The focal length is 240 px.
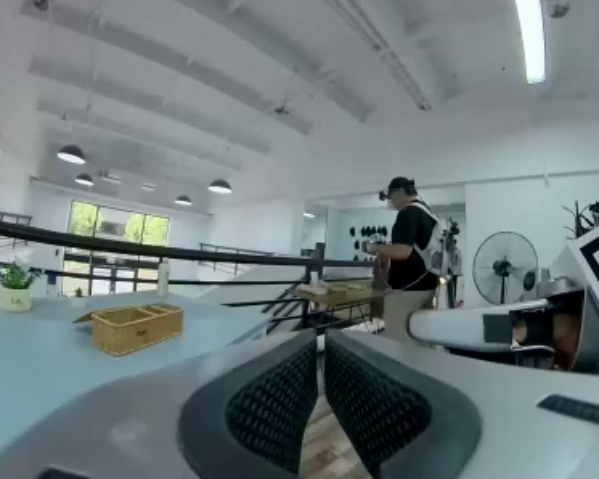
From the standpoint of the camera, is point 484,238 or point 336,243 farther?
point 336,243

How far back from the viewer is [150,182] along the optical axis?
5.988 meters

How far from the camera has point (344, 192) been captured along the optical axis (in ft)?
13.819

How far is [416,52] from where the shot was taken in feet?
6.897

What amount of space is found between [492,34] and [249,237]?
6168mm

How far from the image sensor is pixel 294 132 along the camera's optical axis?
4.887 meters

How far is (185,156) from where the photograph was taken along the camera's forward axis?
5936 millimetres

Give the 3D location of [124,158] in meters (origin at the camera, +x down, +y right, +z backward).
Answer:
(-2.051, -4.735, -5.579)

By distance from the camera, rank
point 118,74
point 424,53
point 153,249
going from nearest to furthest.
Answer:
point 153,249, point 424,53, point 118,74

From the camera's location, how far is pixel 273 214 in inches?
226.91

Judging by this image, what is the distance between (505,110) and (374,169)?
212.8cm

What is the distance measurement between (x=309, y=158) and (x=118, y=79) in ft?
13.161

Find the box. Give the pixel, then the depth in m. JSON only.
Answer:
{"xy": [135, 327], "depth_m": 0.616}

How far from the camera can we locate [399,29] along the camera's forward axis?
189.4 cm

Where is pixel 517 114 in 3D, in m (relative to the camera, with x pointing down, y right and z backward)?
(-1.507, 2.753, -2.145)

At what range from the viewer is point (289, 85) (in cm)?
349.0

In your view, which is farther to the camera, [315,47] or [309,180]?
[309,180]

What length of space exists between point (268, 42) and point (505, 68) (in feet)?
9.861
